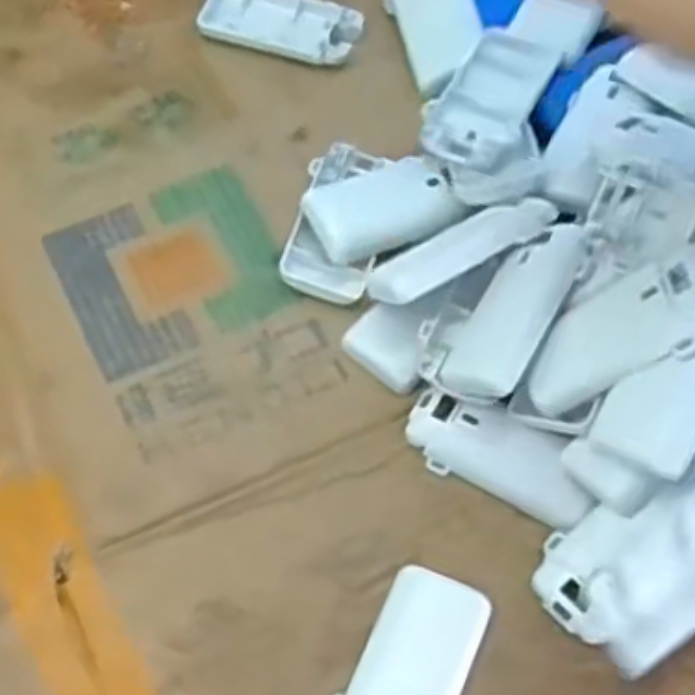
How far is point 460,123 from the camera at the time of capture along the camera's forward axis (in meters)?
0.560

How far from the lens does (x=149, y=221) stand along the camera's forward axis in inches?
21.94

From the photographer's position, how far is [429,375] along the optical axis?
500mm

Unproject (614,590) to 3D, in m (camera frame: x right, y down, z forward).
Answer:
(0.113, 0.103, 0.446)

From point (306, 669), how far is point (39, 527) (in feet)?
0.465

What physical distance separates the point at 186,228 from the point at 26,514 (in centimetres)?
17.4

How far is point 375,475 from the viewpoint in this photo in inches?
19.69

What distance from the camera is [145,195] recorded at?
1.857 feet

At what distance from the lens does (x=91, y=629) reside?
45.5 centimetres

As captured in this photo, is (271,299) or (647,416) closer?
(647,416)

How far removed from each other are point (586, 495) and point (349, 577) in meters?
0.113

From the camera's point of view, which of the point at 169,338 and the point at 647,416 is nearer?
the point at 647,416

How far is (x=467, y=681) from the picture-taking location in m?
0.451

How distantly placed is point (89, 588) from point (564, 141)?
329mm

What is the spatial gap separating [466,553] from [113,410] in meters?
0.183

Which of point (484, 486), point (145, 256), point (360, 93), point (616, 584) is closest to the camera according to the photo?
point (616, 584)

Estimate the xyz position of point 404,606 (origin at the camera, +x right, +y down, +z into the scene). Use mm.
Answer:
(25, 115, 460)

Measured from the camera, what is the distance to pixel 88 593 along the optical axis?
0.464 m

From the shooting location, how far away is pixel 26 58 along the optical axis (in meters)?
0.622

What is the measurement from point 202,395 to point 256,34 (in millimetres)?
239

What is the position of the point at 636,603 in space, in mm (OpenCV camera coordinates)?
(119, 106, 437)

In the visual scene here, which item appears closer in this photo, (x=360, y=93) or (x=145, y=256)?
(x=145, y=256)

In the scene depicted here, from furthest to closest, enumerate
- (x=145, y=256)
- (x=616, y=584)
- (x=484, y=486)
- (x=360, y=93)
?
(x=360, y=93) > (x=145, y=256) > (x=484, y=486) > (x=616, y=584)
